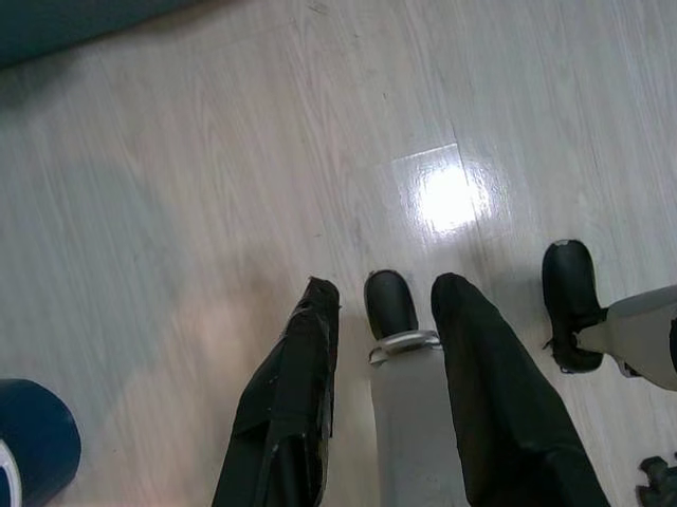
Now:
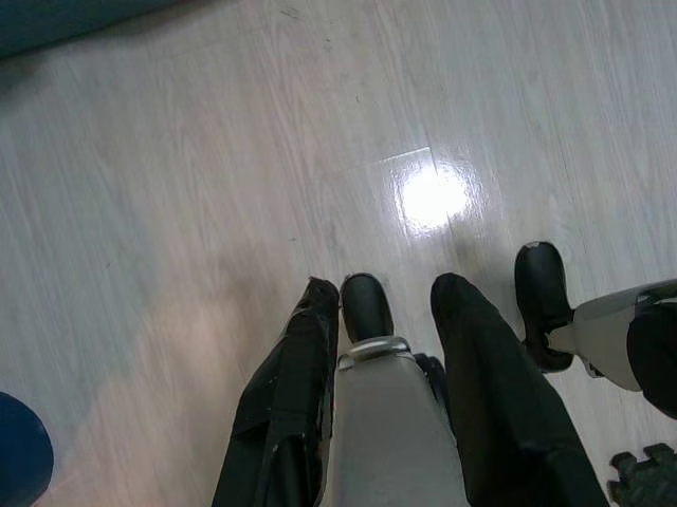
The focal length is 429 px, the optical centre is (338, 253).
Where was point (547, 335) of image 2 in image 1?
[576, 334]
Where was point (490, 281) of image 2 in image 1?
[516, 279]
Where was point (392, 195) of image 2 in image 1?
[419, 192]
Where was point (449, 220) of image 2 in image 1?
[476, 217]
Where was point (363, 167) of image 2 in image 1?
[389, 163]
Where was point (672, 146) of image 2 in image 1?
out of view
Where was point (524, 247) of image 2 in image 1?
[552, 245]
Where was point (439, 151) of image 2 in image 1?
[466, 148]
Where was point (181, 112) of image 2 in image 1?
[209, 107]
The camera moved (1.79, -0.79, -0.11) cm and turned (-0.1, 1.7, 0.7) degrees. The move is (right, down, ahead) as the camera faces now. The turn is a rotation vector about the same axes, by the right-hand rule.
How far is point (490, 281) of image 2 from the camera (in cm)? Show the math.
In image 1: (516, 279)
Lens distortion: small
Without the rotation = (516, 279) rotated by (0.1, -1.7, -0.7) degrees = (502, 276)
Shift in x = 502 − 490 = 12 px
Pixels from centre = 502 − 338 = 164 px
Depth = (focal length × move right − pixels from centre × move ahead) ÷ shift = (429 × 1.79 − 164 × (-0.11)) ÷ 12 = (767.91 − (-18.04)) ÷ 12 = 785.95 ÷ 12 = 65.5 cm
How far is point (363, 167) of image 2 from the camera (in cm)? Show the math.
In image 1: (389, 163)
Lens distortion: small
Without the rotation = (389, 163) rotated by (0.1, -1.7, -0.7) degrees = (375, 162)
Shift in x = 375 − 363 = 12 px
Pixels from centre = 375 − 338 = 37 px
Depth = (focal length × move right − pixels from centre × move ahead) ÷ shift = (429 × 1.79 − 37 × (-0.11)) ÷ 12 = (767.91 − (-4.07)) ÷ 12 = 771.98 ÷ 12 = 64.3 cm
